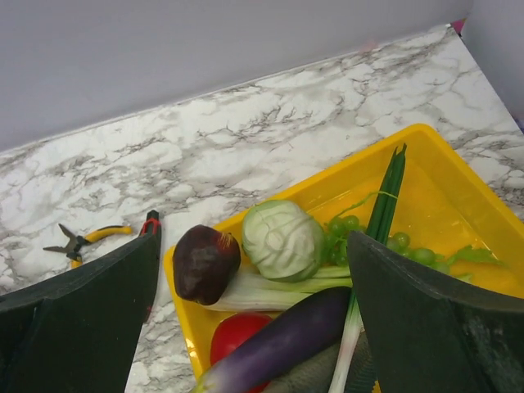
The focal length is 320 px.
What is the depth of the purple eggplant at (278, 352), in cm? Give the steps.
True size: about 4.4 cm
Endpoints: (263, 328), (289, 370)
Size in pixels = sqrt((289 - 263)^2 + (370 - 328)^2) = 49 px
Depth = focal length * true size / size in pixels = 320 * 4.4 / 49 = 28.7 cm
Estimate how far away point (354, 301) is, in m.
0.316
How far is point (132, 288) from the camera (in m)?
0.118
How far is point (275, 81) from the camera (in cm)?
57.3
